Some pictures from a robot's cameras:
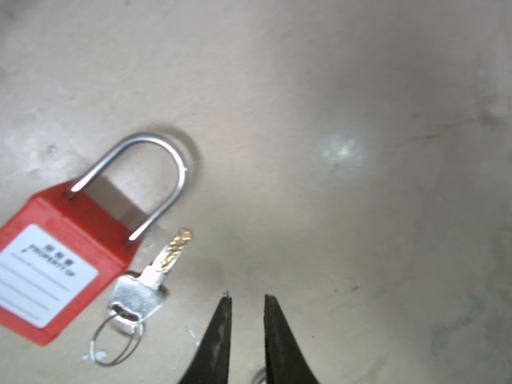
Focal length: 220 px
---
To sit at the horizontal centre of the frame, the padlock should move right.
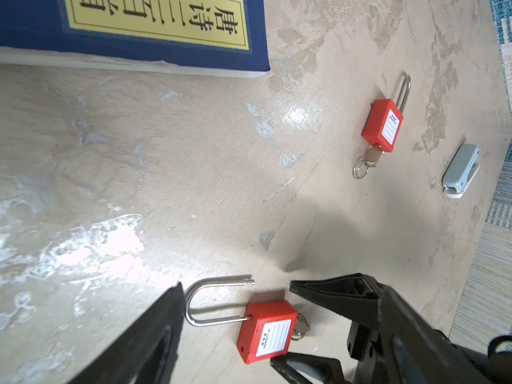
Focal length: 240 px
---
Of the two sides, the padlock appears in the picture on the right.
